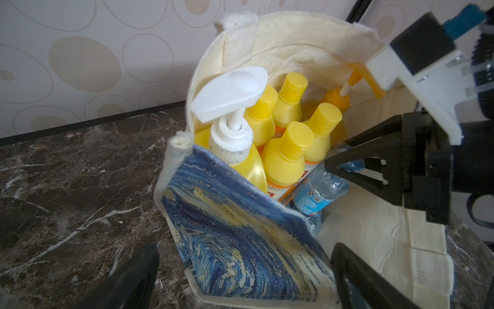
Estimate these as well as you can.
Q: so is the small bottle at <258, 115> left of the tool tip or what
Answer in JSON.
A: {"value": false}
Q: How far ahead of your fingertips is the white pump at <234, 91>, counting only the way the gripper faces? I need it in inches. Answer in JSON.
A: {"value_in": 1.6}
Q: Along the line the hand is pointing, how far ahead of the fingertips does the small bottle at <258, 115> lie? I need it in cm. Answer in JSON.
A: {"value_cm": 12.1}
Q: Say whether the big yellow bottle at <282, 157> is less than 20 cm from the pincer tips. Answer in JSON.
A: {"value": true}
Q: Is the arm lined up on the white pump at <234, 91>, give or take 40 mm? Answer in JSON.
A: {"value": false}
